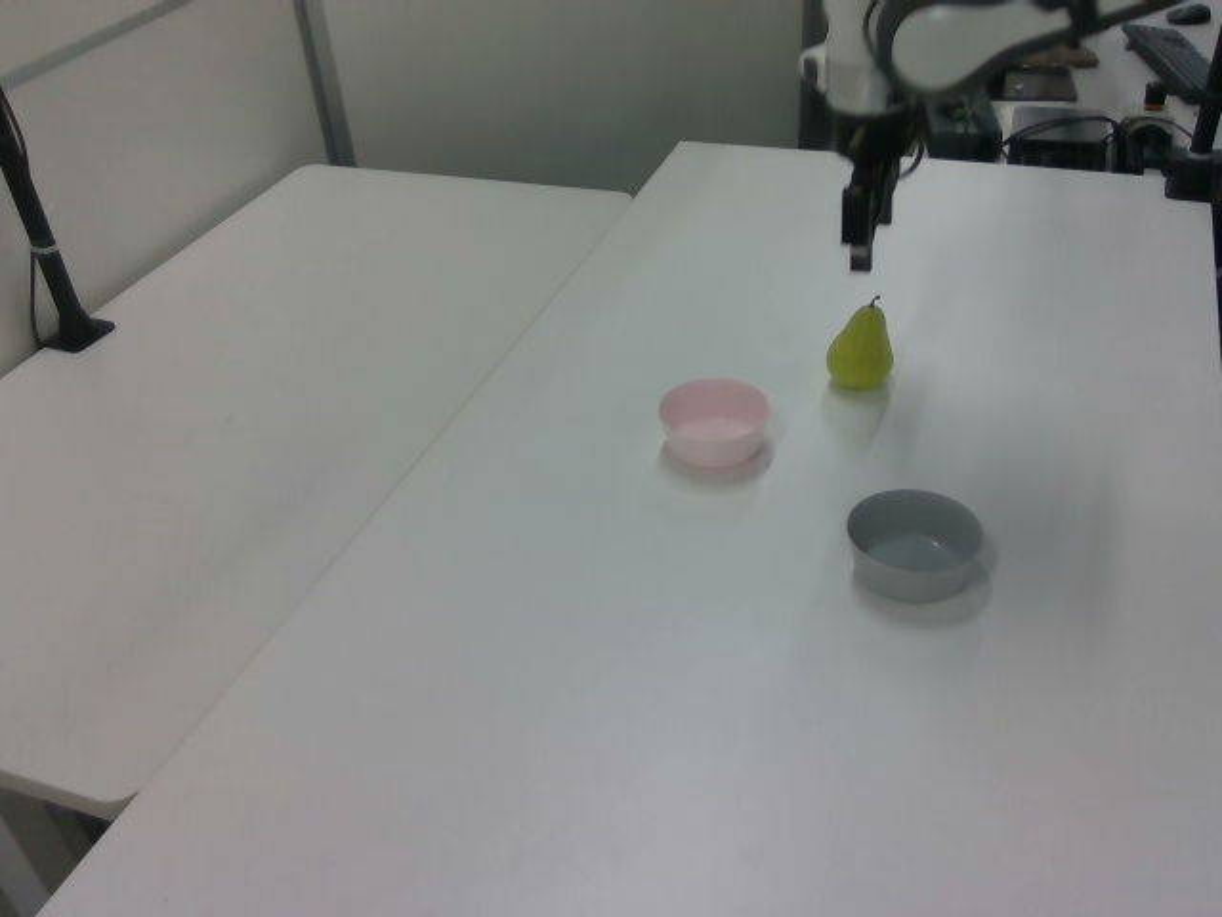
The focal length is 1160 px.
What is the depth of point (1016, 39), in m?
0.898
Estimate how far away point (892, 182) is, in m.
1.191
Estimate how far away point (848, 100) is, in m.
1.074
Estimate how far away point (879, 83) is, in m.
1.053
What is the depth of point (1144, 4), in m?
0.855
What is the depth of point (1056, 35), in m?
0.887
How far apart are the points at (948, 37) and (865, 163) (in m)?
0.214
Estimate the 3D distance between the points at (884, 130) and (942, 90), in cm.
15.0
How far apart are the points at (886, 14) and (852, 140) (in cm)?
17.6
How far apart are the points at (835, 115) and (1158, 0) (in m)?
0.320
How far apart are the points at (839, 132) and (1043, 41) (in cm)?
25.0
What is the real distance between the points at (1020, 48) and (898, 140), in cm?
20.6
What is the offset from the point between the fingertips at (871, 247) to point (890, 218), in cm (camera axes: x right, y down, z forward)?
2.5, -3.4, 1.9
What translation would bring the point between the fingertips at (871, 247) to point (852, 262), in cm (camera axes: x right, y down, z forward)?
-2.8, 2.2, -3.6
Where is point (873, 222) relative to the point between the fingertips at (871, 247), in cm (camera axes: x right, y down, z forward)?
-1.4, -1.1, -7.2
